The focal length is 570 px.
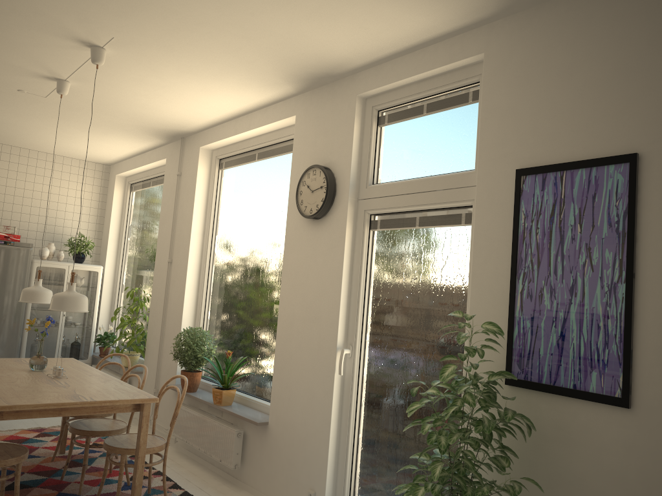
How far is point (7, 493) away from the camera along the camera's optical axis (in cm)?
370

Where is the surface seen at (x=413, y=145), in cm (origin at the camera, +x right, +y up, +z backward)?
(49, 59, -343)

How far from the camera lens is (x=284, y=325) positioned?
13.2 feet

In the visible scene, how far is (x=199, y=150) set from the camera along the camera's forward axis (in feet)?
17.8

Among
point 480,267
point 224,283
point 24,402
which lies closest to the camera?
point 480,267

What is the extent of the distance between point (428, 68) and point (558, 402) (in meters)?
1.90

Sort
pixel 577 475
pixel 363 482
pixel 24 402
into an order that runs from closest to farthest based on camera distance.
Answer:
1. pixel 577 475
2. pixel 24 402
3. pixel 363 482

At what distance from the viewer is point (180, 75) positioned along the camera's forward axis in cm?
403

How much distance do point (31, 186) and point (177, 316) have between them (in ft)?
9.62

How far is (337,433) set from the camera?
3552 mm

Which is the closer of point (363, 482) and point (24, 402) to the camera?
point (24, 402)

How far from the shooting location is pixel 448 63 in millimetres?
3131

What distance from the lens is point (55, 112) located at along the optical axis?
5.20 metres

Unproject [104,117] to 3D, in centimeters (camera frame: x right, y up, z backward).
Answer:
(-206, 115, -522)

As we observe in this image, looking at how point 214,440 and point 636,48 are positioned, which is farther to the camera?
point 214,440

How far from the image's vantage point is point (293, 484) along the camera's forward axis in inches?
147

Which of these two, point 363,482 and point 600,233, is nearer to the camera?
point 600,233

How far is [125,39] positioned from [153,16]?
1.42 ft

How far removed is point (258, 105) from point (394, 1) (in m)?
1.95

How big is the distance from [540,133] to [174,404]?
400 centimetres

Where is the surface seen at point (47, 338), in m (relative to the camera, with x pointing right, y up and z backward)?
(-3.21, -1.08, -6.50)

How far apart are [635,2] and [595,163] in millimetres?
680

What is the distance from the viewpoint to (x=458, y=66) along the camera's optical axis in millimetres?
3140
